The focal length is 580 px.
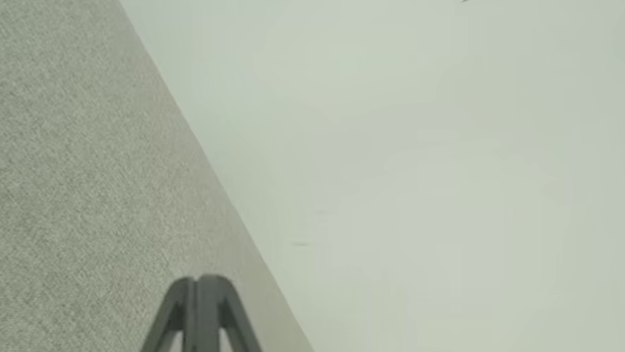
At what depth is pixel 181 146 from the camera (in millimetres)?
444

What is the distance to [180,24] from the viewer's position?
60.5 cm

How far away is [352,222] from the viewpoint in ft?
2.324

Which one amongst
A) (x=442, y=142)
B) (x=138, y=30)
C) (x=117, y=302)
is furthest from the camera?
(x=442, y=142)

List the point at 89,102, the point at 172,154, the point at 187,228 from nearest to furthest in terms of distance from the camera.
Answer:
the point at 89,102 → the point at 187,228 → the point at 172,154

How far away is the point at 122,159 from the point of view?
325mm

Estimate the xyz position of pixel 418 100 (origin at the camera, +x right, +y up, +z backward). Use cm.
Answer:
(10.6, 7.5, -66.0)

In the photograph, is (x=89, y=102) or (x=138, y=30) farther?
(x=138, y=30)

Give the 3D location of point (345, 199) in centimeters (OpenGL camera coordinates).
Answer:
(3.5, -2.8, -69.5)

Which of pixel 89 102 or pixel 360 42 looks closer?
pixel 89 102

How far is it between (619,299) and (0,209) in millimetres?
769

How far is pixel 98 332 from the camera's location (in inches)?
8.86

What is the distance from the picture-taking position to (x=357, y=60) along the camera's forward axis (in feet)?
2.093

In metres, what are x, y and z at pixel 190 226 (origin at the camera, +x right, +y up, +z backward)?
(-0.080, -0.033, -0.380)

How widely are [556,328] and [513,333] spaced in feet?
0.170

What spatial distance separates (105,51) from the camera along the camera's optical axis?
379 mm

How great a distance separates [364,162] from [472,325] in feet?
0.891

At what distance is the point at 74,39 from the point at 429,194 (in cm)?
46.5

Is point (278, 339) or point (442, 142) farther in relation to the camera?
point (442, 142)

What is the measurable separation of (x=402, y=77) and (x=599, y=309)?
1.309ft

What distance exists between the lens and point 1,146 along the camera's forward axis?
8.70 inches

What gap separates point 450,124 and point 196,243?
0.382m

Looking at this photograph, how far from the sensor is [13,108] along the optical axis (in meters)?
0.242
